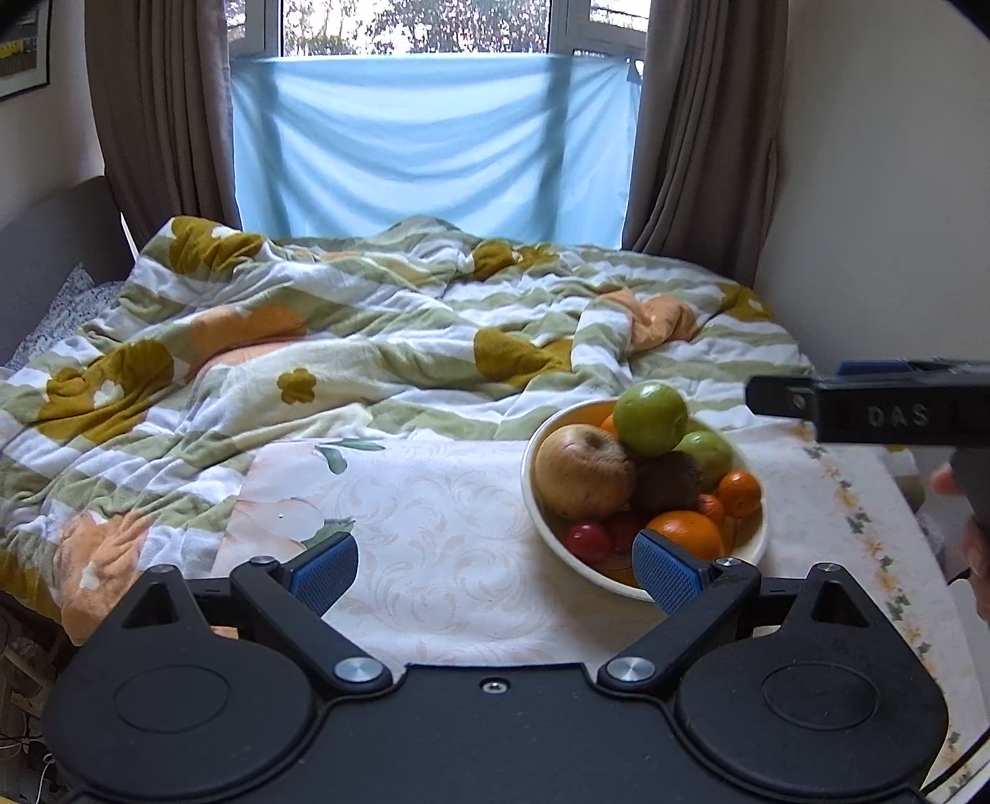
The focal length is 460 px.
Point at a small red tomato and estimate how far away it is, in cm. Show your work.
Pixel: (586, 540)
Opposite edges: (575, 556), (604, 527)
Size in pixels = √((604 - 575)² + (556 - 527)²) = 41 px
Physical size ≈ 2.6 cm
Depth = focal length × physical size / size in pixels = 460 × 2.6 / 41 = 29.2 cm
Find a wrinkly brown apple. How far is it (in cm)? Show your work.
Pixel: (582, 470)
Opposite edges: (534, 472), (635, 472)
Size in pixels = 635 - 534 = 101 px
Physical size ≈ 6.8 cm
Depth = focal length × physical size / size in pixels = 460 × 6.8 / 101 = 31.0 cm
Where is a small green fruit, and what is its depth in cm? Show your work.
Pixel: (651, 411)
Opposite edges: (639, 384), (664, 453)
Size in pixels = √((664 - 639)² + (453 - 384)²) = 73 px
Physical size ≈ 5.1 cm
Depth = focal length × physical size / size in pixels = 460 × 5.1 / 73 = 32.1 cm
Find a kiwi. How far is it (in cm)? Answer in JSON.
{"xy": [668, 481], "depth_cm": 29.5}
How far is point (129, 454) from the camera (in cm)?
58.7
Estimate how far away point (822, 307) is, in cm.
94.9
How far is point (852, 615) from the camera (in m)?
0.069
